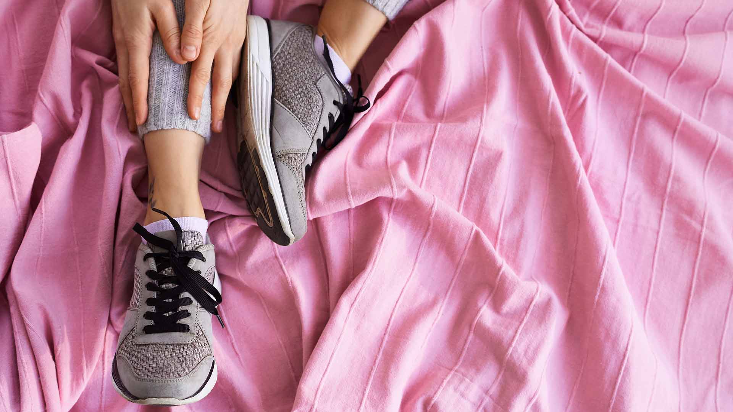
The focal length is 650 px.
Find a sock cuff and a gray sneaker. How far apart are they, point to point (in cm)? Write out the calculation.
Sock cuff: at (183, 224), depth ~ 67.7 cm
Gray sneaker: at (286, 121), depth ~ 72.4 cm
Difference in the image plane ~ 15.2 cm
Depth difference = 72.4 - 67.7 = 4.7 cm
Distance = sqrt(difference in the image plane**2 + depth difference**2) = sqrt(15.2**2 + 4.7**2) = 15.9 cm
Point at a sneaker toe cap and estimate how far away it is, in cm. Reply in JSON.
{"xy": [162, 384], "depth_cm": 62.7}
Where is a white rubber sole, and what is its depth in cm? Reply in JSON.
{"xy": [262, 110], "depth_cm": 72.0}
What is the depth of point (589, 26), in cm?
80.7
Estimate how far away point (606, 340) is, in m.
0.69
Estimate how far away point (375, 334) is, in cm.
69.5
